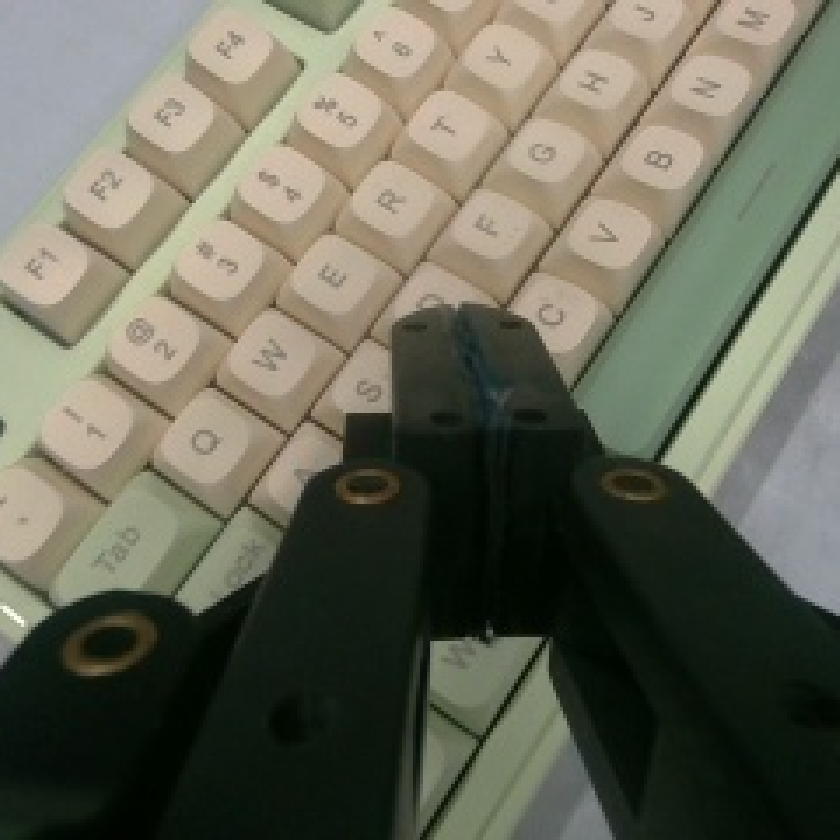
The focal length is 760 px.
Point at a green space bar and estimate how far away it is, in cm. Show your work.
Location: (670, 334)
Endpoints: (713, 189), (790, 237)
Size in the image = sqrt((790 - 713)^2 + (237 - 189)^2) = 91 px
True size: about 1.6 cm
Distance = focal length * true size / size in the image = 760 * 1.6 / 91 = 13.4 cm
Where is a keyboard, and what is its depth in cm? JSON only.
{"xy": [610, 166], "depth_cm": 14.5}
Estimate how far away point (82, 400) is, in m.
0.133
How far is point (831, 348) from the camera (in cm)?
15.6
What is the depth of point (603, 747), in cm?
7.4
